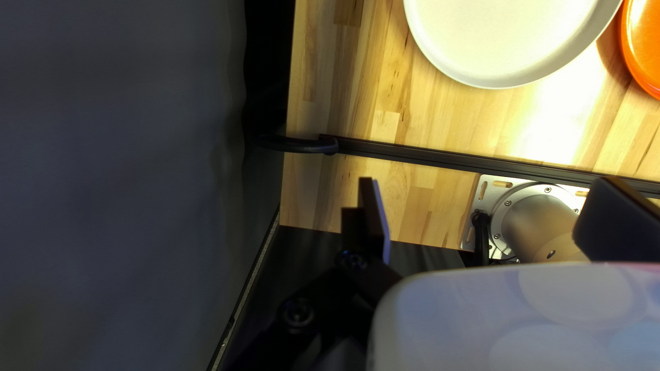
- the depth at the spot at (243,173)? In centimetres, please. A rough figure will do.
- 65 centimetres from the camera.
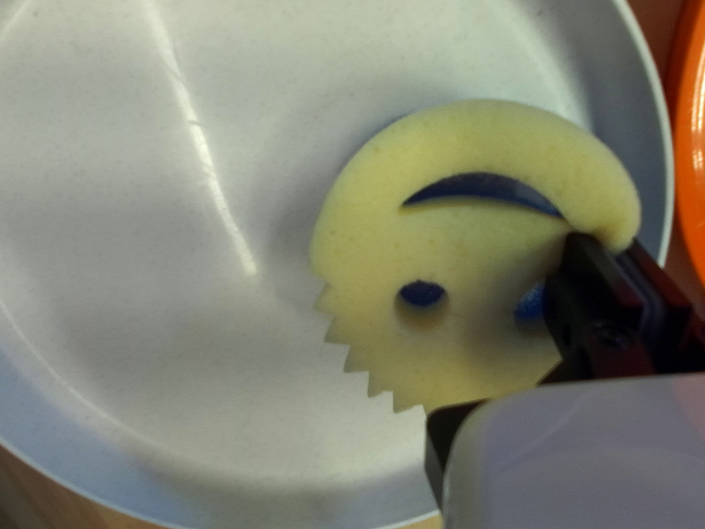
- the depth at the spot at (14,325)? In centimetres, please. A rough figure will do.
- 20 centimetres from the camera.
